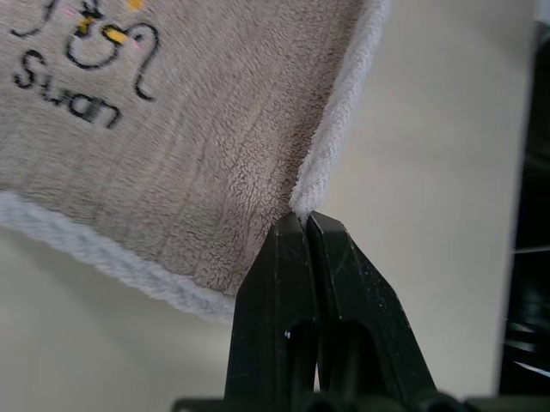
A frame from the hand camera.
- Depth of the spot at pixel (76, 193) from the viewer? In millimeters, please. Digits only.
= 101
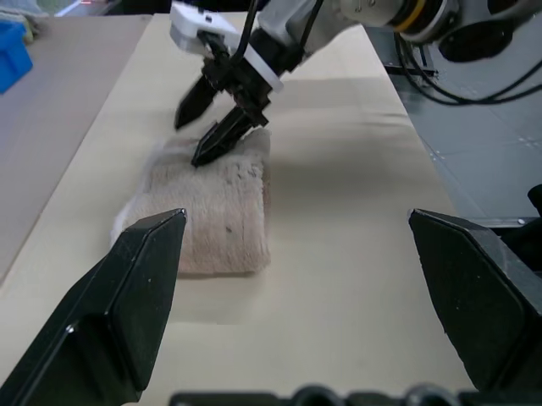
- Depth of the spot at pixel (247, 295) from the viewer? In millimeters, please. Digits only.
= 237
